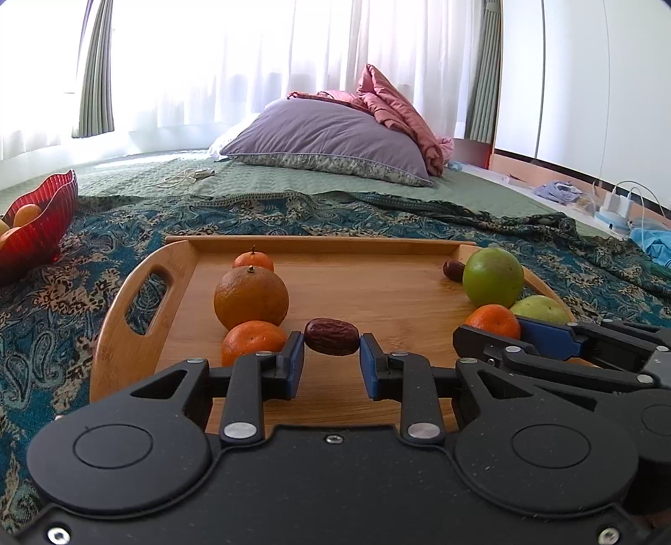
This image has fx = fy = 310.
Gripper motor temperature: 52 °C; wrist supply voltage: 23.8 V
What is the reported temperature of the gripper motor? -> 52 °C
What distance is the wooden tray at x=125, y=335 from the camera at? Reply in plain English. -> In camera coordinates, the wooden tray at x=125, y=335 has a depth of 16.2 cm.
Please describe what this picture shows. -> A black robotic gripper holds a dark red, wrinkled date-like fruit over a wooden tray of assorted fruit, which rests on a patterned cloth on a bed with a pillow near a bright curtained window.
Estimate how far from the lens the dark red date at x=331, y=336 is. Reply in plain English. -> The z-distance from the camera to the dark red date at x=331, y=336 is 15.6 cm.
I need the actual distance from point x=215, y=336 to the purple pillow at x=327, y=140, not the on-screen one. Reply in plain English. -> As the crow flies, point x=215, y=336 to the purple pillow at x=327, y=140 is 82.7 cm.
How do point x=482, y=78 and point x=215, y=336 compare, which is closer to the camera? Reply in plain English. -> The nearer to the camera, of point x=482, y=78 and point x=215, y=336, is point x=215, y=336.
